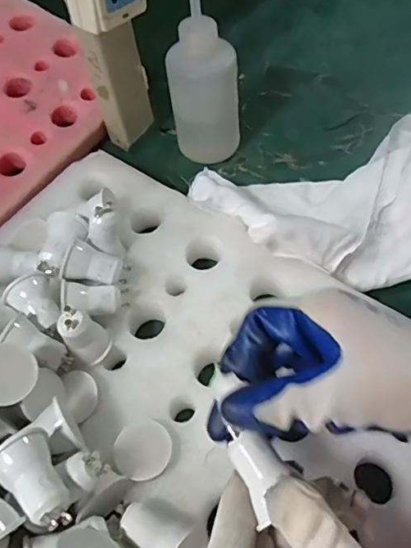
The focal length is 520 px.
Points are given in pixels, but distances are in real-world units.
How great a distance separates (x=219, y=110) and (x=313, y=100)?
14.3 centimetres

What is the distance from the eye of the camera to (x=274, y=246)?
1.278ft

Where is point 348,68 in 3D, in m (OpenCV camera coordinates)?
(0.161, -0.233, 0.560)

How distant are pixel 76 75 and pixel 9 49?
0.081 meters

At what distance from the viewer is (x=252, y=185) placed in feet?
1.530

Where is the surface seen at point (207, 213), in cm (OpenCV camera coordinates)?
(0.2, -5.0, 42.0)

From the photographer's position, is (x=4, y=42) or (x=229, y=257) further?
(x=4, y=42)

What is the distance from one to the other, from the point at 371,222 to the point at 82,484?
286mm

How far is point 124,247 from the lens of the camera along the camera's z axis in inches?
16.43

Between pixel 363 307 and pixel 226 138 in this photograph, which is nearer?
pixel 363 307

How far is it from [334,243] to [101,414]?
21.0 centimetres

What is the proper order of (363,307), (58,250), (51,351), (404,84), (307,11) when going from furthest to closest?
(307,11)
(404,84)
(58,250)
(51,351)
(363,307)

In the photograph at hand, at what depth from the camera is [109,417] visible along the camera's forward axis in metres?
0.349

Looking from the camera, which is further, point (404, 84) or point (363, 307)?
point (404, 84)

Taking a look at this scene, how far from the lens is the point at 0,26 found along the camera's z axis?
536 mm

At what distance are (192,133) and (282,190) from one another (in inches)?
3.86

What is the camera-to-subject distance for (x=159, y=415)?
0.347m

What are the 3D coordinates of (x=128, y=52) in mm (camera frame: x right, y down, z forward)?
(-67, -192, 434)

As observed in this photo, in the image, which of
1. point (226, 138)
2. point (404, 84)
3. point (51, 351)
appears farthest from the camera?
point (404, 84)

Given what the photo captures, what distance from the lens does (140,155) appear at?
1.681ft

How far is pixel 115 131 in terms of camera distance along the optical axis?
1.649 ft

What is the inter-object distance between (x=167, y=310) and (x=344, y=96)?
1.055ft

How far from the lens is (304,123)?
20.50 inches
